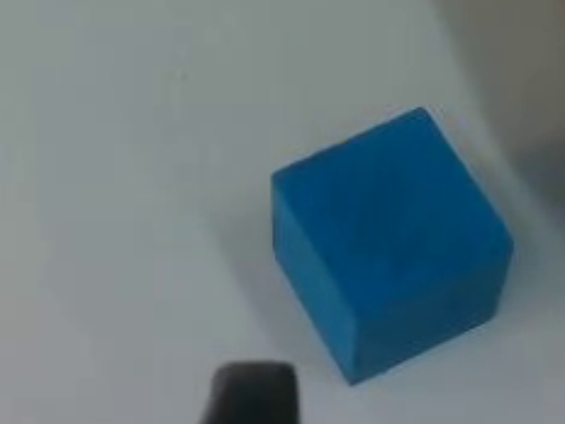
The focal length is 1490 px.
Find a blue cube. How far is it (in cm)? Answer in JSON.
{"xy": [390, 240], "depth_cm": 40.0}
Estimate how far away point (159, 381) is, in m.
0.432
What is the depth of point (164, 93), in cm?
48.8
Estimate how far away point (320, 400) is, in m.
0.427
